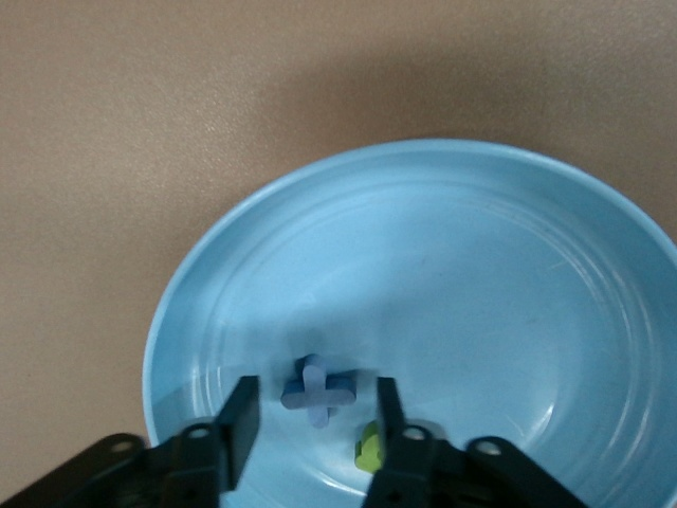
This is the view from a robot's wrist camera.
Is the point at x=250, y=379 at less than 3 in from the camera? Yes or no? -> no
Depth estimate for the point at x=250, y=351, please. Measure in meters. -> The point at x=250, y=351 appears at a camera distance of 0.163 m.
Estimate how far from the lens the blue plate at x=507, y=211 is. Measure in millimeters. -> Measured from the camera, the blue plate at x=507, y=211 is 139 mm away.
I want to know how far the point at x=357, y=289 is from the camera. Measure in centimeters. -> From the viewpoint of this photo, the point at x=357, y=289 is 15.5 cm away.
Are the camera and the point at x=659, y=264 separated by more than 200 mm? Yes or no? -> no
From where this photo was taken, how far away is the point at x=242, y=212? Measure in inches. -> Measured from the camera, the point at x=242, y=212 is 4.9 in away.
